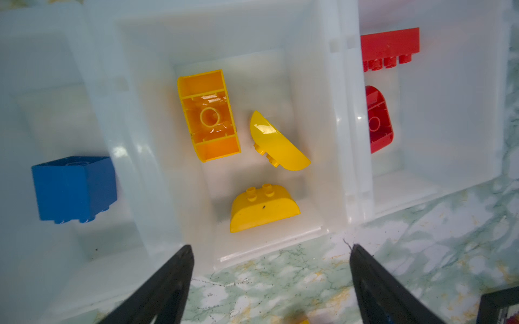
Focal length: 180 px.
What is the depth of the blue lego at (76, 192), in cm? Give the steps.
Physical span ≈ 5.2 cm
Endpoints: (70, 156), (81, 222)
Apparent span = √((81 - 70)² + (222 - 156)²) = 67 px
Distance = focal length · physical span / apparent span = 180 · 5.2 / 67 = 14.0 cm
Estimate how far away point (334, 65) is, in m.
0.102
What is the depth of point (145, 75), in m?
0.099
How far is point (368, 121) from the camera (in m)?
0.110
